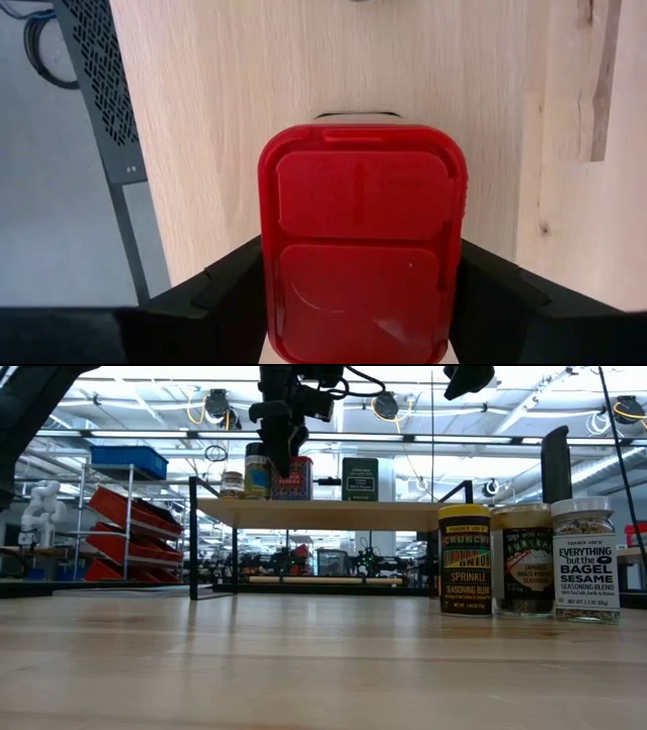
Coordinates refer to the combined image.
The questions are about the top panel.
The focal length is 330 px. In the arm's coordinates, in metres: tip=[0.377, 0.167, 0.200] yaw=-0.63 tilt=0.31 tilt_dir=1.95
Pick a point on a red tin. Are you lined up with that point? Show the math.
Red tin: pixel (363, 243)
Going straight down, the gripper lands at: (356, 242)
Offset right in the image ≈ 0.007 m
Offset up in the image ≈ 0.011 m
Image right, in the arm's axes = (cos(yaw), sin(yaw)) = (cos(-0.63), sin(-0.63)) = (0.808, -0.589)
Image up, in the arm's axes = (-sin(yaw), cos(yaw)) = (0.589, 0.808)
Move = offset right × image right + offset up × image up = 0.007 × (0.808, -0.589) + 0.011 × (0.589, 0.808) = (0.012, 0.005) m
Target = tip + move = (0.377, 0.167) + (0.012, 0.005) = (0.389, 0.172) m
Length of the move = √(0.012² + 0.005²) = 0.013 m
Lined up (within 0.02 m)? 0.013 < 0.02, so yes
